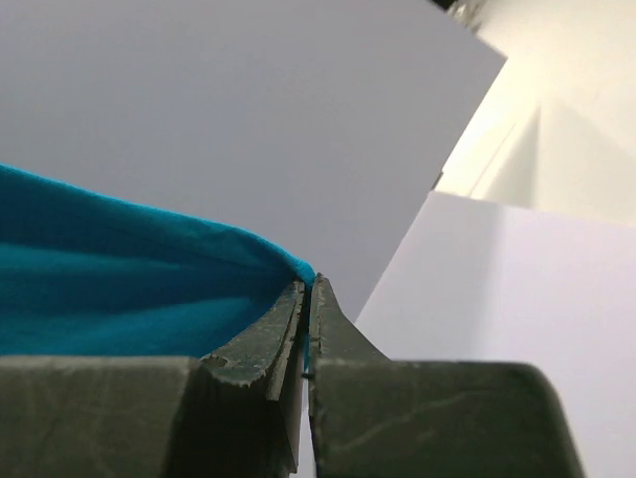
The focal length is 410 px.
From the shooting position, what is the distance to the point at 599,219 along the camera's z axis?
59.5cm

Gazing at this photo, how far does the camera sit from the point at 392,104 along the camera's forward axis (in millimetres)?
834

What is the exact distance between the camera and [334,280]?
2.883ft

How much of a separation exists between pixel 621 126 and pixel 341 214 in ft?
1.654

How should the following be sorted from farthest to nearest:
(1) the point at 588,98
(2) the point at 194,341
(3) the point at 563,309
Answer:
1. (1) the point at 588,98
2. (3) the point at 563,309
3. (2) the point at 194,341

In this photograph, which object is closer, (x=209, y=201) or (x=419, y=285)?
(x=419, y=285)

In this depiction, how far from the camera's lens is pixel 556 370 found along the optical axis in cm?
44.6

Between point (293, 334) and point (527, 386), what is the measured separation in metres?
0.067

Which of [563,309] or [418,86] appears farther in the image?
[418,86]

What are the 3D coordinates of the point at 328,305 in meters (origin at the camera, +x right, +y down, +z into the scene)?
(0.003, 0.018, 0.113)

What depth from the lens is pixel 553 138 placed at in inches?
30.39

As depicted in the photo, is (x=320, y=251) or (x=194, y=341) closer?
(x=194, y=341)

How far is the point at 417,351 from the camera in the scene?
0.672 metres

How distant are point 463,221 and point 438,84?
304 millimetres

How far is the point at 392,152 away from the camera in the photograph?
851mm

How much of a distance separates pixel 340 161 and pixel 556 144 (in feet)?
1.349

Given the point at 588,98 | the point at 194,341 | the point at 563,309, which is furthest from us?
the point at 588,98

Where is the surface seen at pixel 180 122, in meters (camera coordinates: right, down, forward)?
(-0.262, -0.223, 0.787)

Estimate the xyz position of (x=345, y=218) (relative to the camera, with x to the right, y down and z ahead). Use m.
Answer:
(0.057, -0.043, 0.860)

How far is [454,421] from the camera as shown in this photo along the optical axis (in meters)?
0.031

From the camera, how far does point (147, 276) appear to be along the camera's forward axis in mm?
152

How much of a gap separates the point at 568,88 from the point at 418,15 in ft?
1.092

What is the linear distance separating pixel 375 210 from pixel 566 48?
21.65 inches
